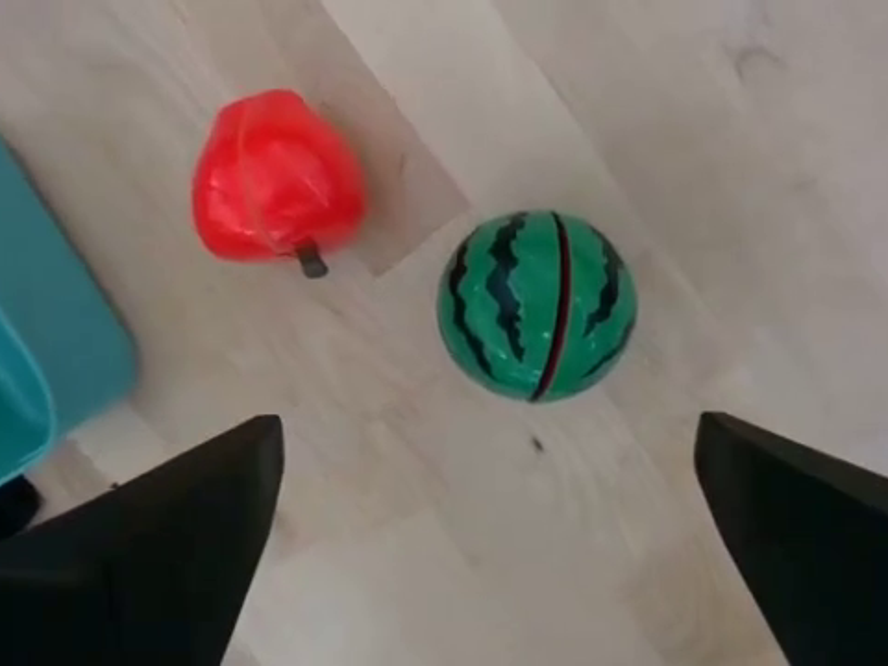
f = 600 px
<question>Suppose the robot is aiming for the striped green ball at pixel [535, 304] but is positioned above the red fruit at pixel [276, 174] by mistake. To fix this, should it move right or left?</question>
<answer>right</answer>
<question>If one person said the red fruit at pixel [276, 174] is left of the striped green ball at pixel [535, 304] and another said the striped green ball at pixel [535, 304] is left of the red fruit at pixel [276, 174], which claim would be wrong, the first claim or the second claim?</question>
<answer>the second claim</answer>
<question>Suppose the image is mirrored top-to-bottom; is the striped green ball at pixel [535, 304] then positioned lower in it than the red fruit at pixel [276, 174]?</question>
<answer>no</answer>
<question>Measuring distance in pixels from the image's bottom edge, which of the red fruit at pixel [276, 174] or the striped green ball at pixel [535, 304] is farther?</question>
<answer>the red fruit</answer>
